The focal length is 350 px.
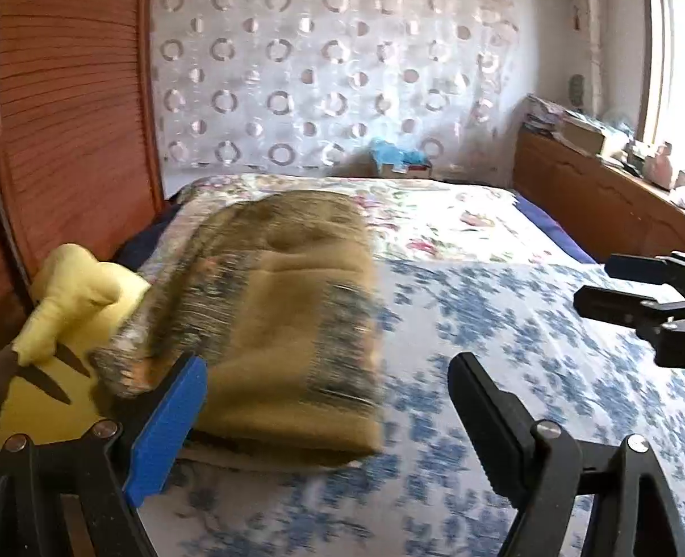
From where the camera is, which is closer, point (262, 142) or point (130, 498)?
point (130, 498)

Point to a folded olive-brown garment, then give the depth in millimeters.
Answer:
(277, 318), 214 millimeters

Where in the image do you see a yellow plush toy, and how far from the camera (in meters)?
[51,340], 0.302 meters

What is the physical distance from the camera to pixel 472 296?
314 mm

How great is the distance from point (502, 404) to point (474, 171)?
2.239m

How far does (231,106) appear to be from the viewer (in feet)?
5.607

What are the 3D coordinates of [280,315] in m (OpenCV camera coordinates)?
(-0.038, 0.023, 0.216)

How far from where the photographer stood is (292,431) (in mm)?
147

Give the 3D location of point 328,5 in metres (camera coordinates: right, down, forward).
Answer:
(-0.055, -1.440, 1.458)

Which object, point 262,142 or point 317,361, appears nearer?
point 317,361

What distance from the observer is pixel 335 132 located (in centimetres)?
186.1

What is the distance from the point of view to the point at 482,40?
160.5 cm

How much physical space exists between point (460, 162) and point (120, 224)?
188.5cm

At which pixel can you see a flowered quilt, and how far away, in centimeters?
(448, 220), 110.9 centimeters

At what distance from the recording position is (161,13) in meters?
1.338

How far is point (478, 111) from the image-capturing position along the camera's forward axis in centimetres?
185.0

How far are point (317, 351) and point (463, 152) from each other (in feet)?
6.943

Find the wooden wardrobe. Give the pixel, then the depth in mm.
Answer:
[51,85], 437 mm

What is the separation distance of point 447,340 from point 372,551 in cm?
16.8

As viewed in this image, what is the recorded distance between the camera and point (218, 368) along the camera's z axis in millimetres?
175

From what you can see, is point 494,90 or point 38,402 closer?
point 38,402

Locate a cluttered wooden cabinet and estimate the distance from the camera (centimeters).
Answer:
(590, 193), 140.7 centimeters
